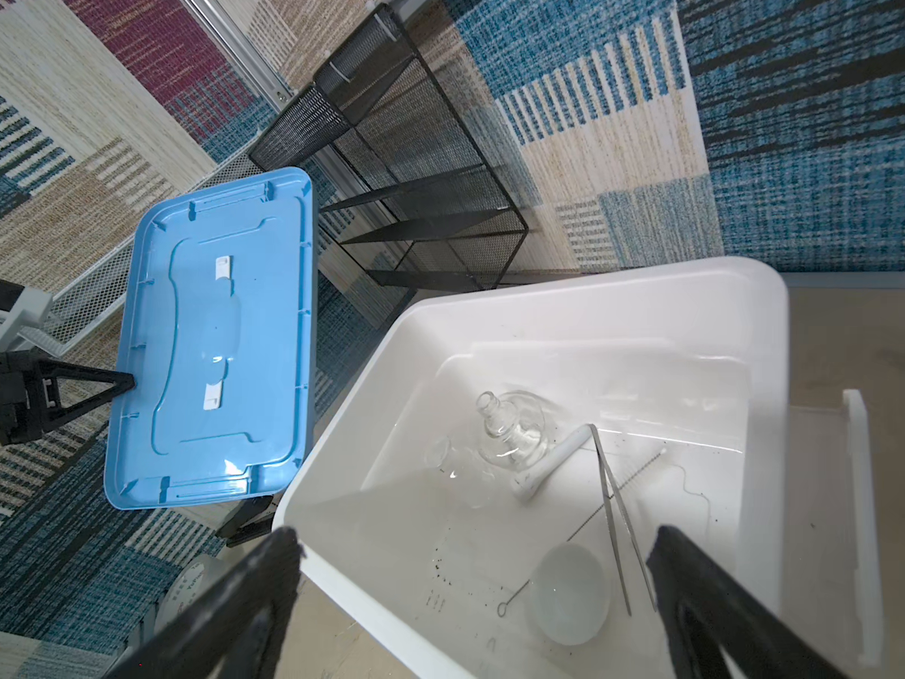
**Question:** If I add a logo on one half, which half keeps it off the lid, right or left?
**Answer:** right

**Question:** Should someone push the lid leftward, as the camera sees it, to bring it within the gripper's reach?
**Answer:** no

**Question:** Is the pixel column number of the white bin @ <654, 349> higher than that of the image's centre column?
**Answer:** yes

